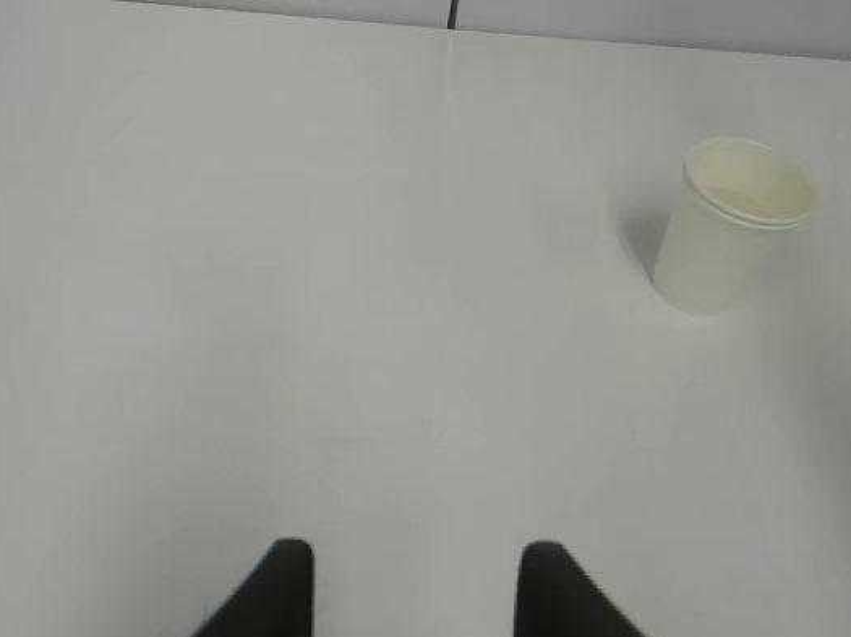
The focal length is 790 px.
**How should I move, left or right, to get my gripper in line with the cup at column 731, row 224?**
Right.

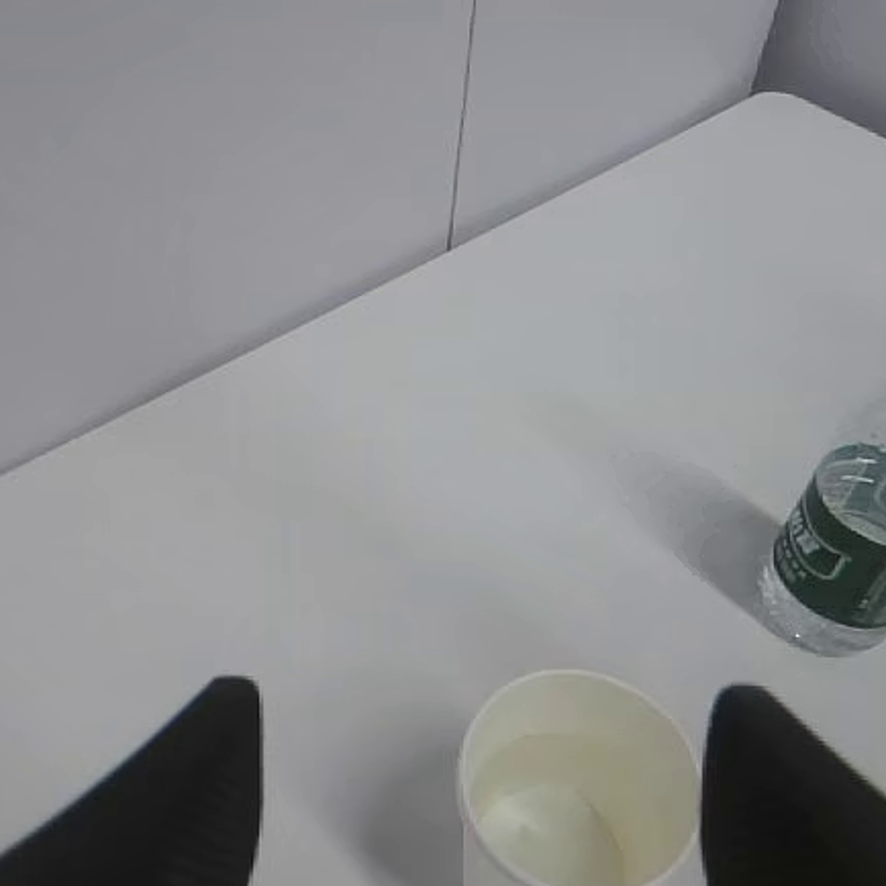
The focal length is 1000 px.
**How should I move, left or right, to get my gripper in line with the bottle at column 884, row 513?**
Right.

